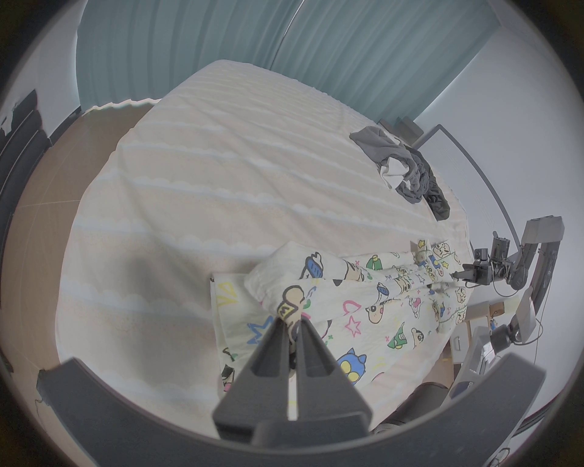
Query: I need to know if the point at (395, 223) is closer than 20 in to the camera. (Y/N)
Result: Y.
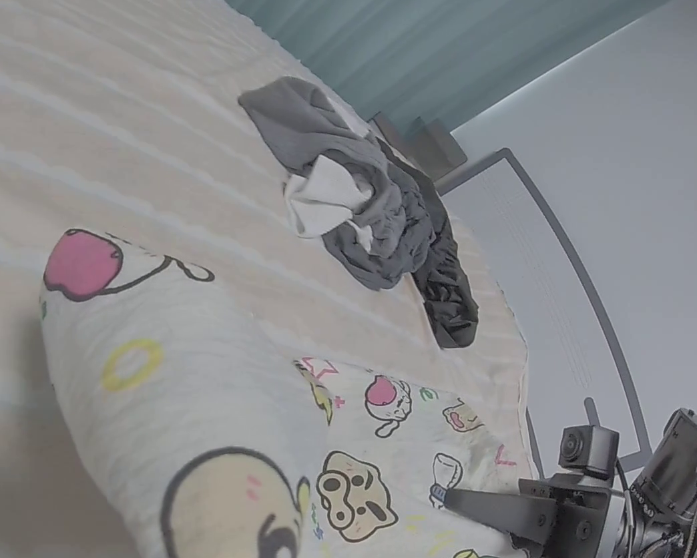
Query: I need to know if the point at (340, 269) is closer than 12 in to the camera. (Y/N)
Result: N.
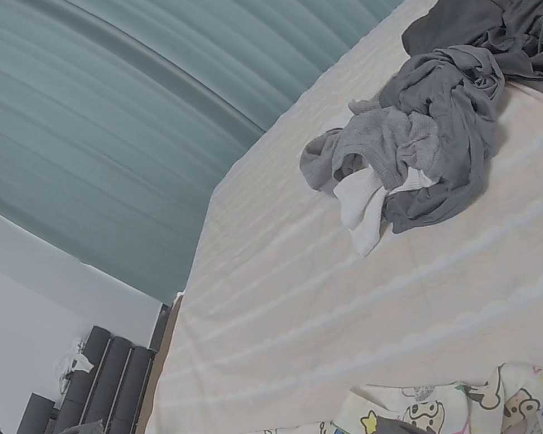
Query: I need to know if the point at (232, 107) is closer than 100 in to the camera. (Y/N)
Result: Y.
